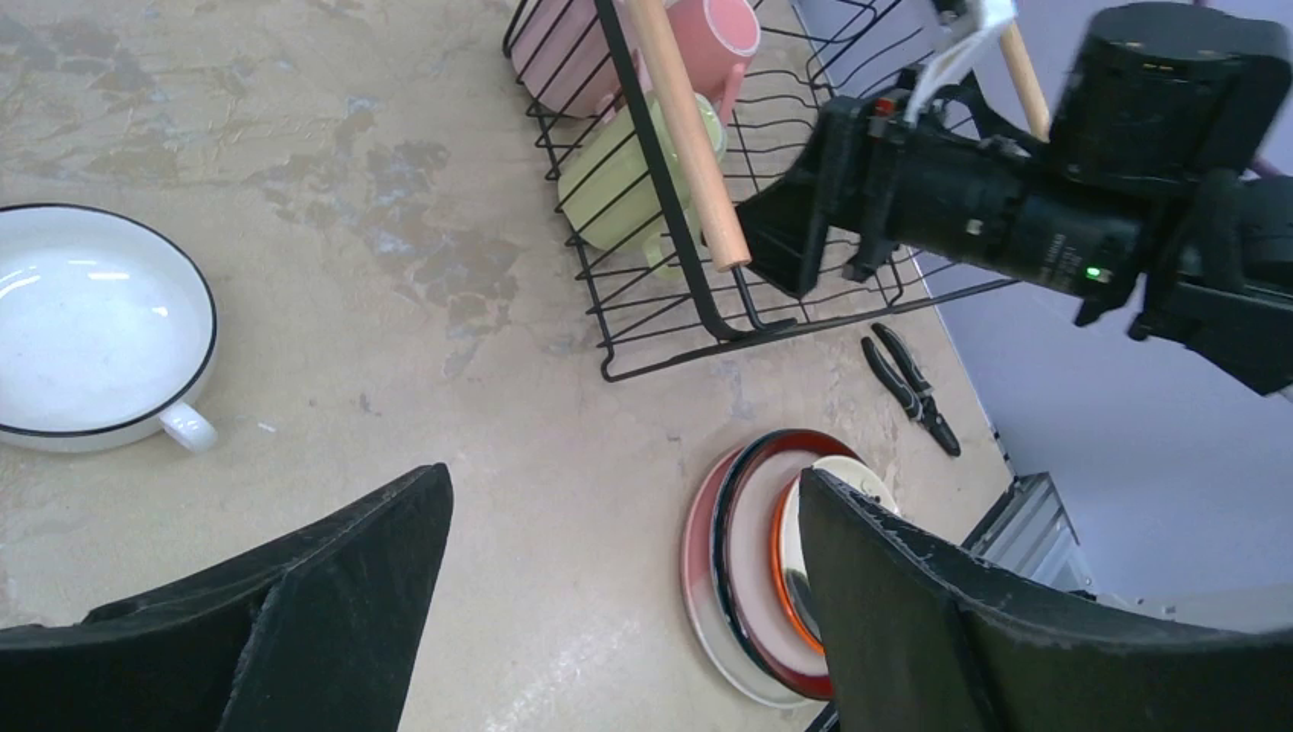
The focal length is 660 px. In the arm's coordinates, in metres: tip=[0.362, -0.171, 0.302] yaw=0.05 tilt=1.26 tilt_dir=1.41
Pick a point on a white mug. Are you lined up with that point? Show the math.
White mug: pixel (92, 328)
Spot straight below the gripper: (368, 558)
Offset right in the picture ≈ -0.147 m
Offset up in the picture ≈ 0.099 m
Picture right, in the arm's axes = (cos(yaw), sin(yaw)) = (cos(0.05), sin(0.05)) = (0.999, 0.050)
Picture up, in the arm's axes = (-sin(yaw), cos(yaw)) = (-0.050, 0.999)
Move = offset right × picture right + offset up × picture up = -0.147 × (0.999, 0.050) + 0.099 × (-0.050, 0.999) = (-0.152, 0.092) m
New position = tip + move = (0.362, -0.171) + (-0.152, 0.092) = (0.210, -0.079) m
Length of the move = √((-0.152)² + 0.092²) = 0.178 m
Lined up (within 0.02 m)? 0.178 ≥ 0.02, so no
